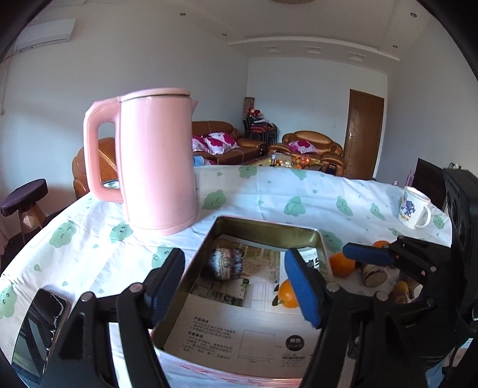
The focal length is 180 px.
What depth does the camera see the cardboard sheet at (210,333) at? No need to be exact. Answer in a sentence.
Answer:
It's about 144 mm away.
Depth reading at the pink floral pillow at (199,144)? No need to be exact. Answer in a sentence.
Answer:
It's roughly 2340 mm from the lens.
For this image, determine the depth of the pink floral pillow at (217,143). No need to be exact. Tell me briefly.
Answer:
Roughly 2703 mm.
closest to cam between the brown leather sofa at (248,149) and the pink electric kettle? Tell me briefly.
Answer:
The pink electric kettle, I think.
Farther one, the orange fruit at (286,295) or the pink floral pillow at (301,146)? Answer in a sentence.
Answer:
The pink floral pillow lies farther out.
